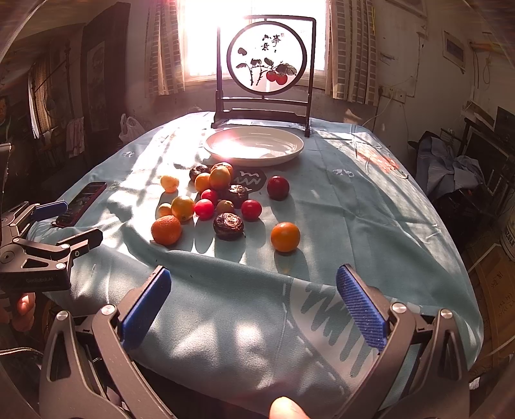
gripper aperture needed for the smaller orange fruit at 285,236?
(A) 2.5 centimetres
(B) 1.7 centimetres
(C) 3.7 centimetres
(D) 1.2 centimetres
(C)
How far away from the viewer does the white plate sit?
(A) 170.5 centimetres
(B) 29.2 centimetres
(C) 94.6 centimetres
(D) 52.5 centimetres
(D)
